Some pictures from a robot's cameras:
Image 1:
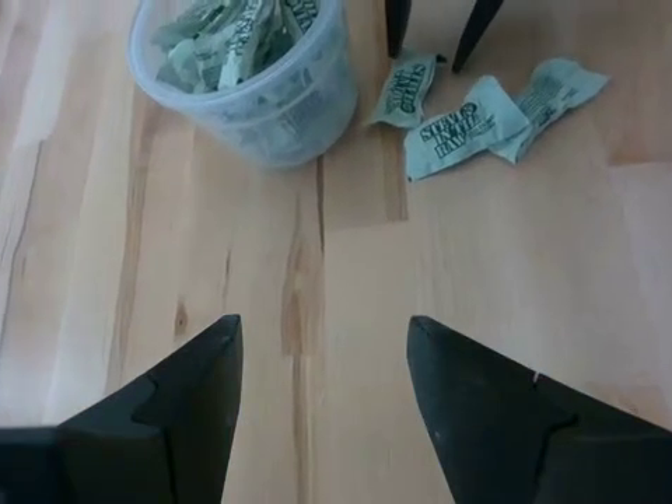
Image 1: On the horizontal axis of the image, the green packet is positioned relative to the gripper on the right.
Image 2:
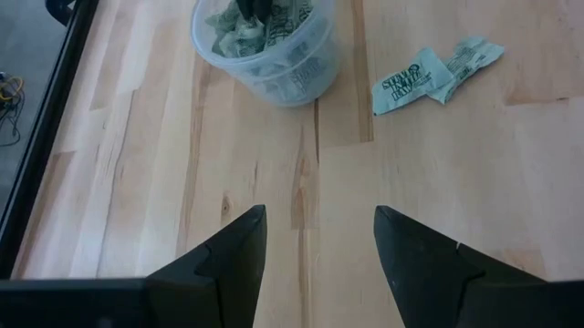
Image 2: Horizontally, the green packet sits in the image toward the right.
